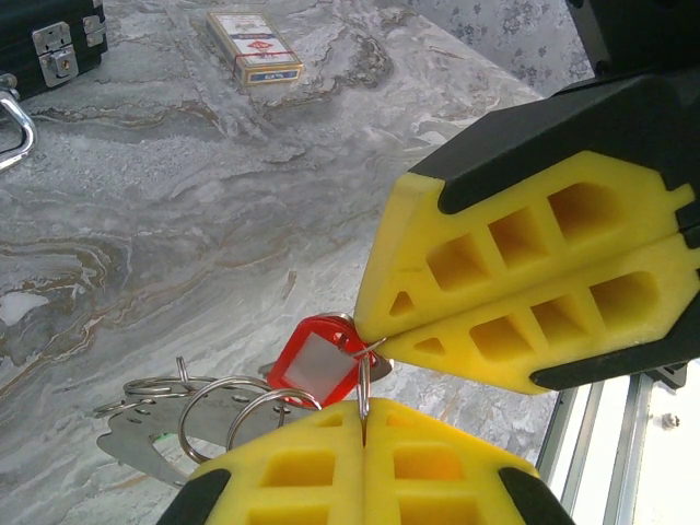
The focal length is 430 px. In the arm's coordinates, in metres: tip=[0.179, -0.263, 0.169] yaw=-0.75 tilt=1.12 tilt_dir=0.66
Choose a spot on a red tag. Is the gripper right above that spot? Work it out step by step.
Red tag: pixel (312, 364)
Going straight down, the gripper lands at: (264, 514)
Gap right in the image ≈ -0.009 m, ignoring height (the point only appears right of the landing spot because of the viewpoint)
Gap up in the image ≈ 0.016 m
Image right, in the arm's axes = (cos(yaw), sin(yaw)) = (cos(-0.75), sin(-0.75)) = (0.732, -0.682)
Image up, in the arm's axes = (-sin(yaw), cos(yaw)) = (0.682, 0.732)
Move = gap right × image right + gap up × image up = -0.009 × (0.732, -0.682) + 0.016 × (0.682, 0.732) = (0.004, 0.018) m
Goal = tip + move = (0.179, -0.263) + (0.004, 0.018) = (0.183, -0.245) m
Length of the move = √(0.004² + 0.018²) = 0.018 m
Lined up (within 0.02 m)? 0.018 < 0.02, so yes
